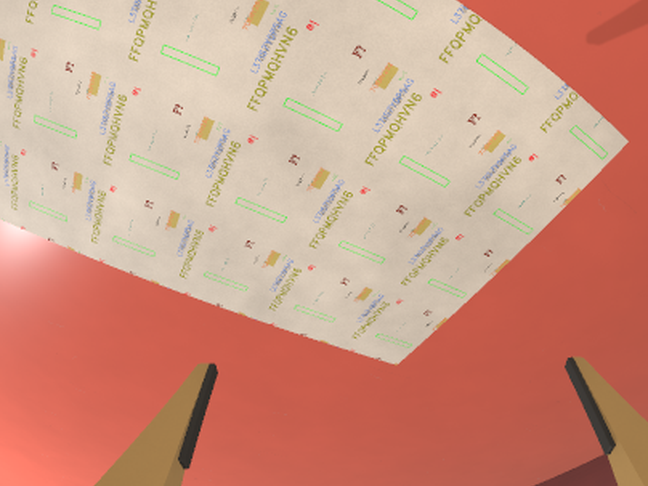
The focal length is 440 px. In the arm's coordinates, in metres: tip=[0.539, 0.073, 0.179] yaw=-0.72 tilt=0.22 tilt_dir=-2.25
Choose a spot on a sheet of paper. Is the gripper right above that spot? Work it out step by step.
Sheet of paper: at (267, 114)
Going straight down, the gripper lands at: (380, 175)
Gap right in the image ≈ -0.048 m
Gap up in the image ≈ 0.032 m
Image right, in the arm's axes = (cos(yaw), sin(yaw)) = (cos(-0.72), sin(-0.72)) = (0.752, -0.659)
Image up, in the arm's axes = (-sin(yaw), cos(yaw)) = (0.659, 0.752)
Move = gap right × image right + gap up × image up = -0.048 × (0.752, -0.659) + 0.032 × (0.659, 0.752) = (-0.015, 0.056) m
Target = tip + move = (0.539, 0.073) + (-0.015, 0.056) = (0.524, 0.129) m
Distance to move = √((-0.015)² + 0.056²) = 0.058 m
Lined up (within 0.02 m)? 0.058 ≥ 0.02, so no
